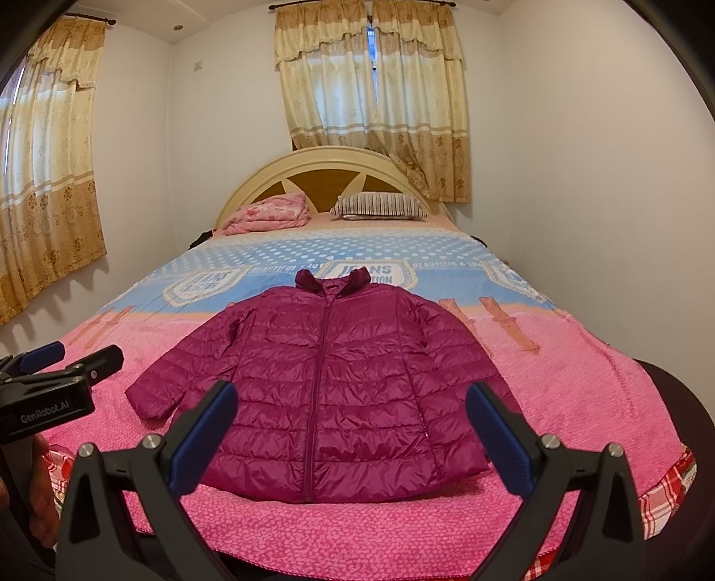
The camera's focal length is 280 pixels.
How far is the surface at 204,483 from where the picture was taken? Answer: 10.7 in
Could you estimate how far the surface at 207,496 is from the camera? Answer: 9.9 in
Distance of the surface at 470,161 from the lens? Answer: 71.6 in
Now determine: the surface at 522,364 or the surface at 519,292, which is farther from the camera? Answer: the surface at 519,292
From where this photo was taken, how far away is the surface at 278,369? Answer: 17.5 in
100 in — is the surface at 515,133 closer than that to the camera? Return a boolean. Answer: true
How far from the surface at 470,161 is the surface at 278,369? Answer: 84.7 in
